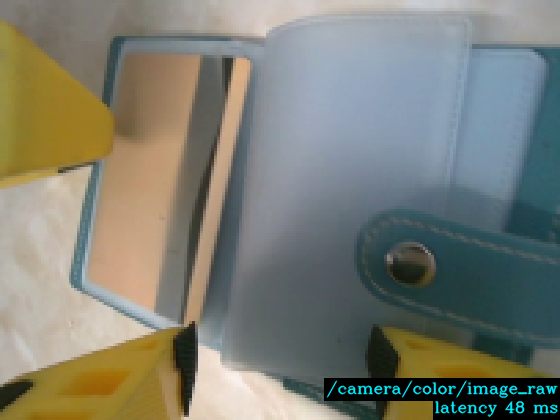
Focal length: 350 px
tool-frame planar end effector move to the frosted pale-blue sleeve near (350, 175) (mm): right by 18, up by 43
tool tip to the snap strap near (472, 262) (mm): 52
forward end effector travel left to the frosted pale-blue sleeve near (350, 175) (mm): 16
